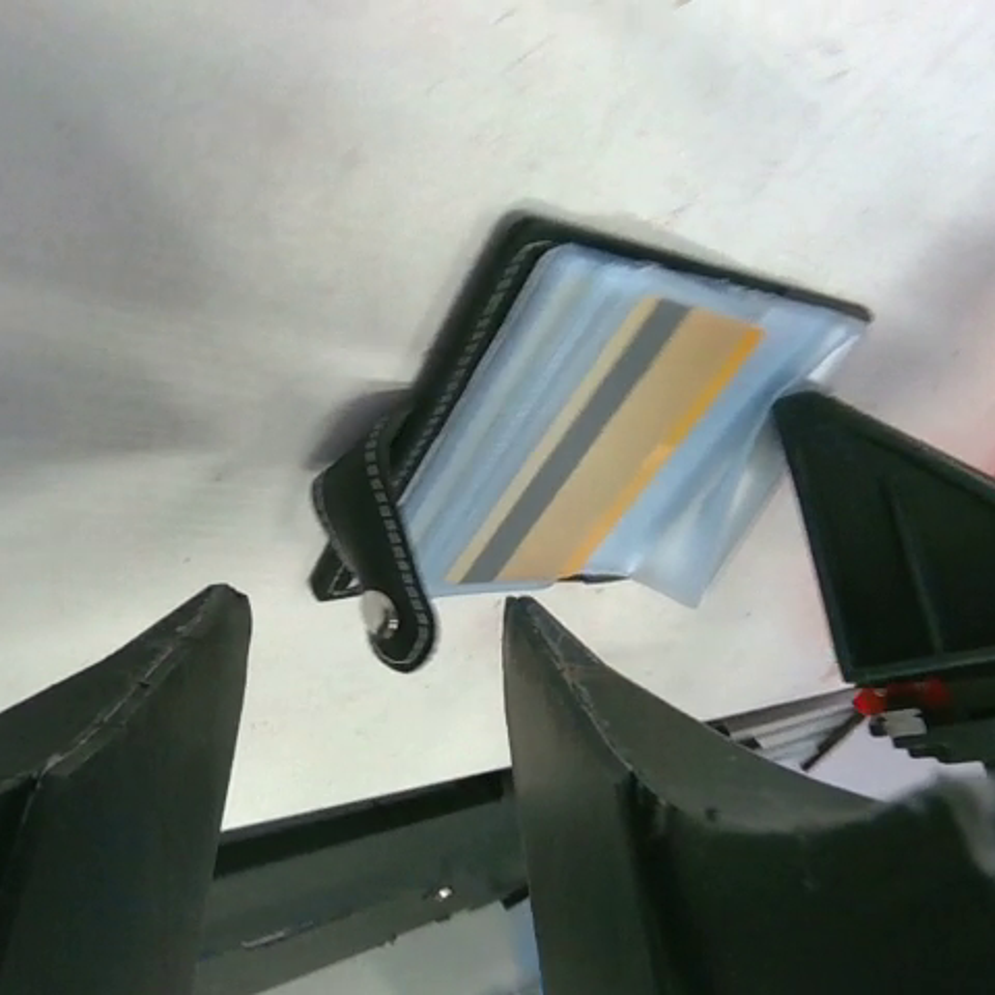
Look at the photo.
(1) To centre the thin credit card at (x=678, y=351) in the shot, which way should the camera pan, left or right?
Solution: right
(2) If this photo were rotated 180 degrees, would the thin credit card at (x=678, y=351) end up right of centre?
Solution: no
